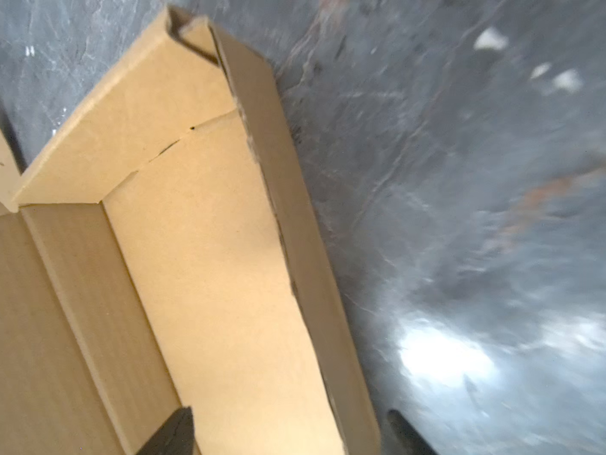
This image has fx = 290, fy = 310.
**Question:** How far do the arm's fingertips sit from the box seen at (126, 261)? Measure in cm. Roughly is fine.
**Answer:** 17

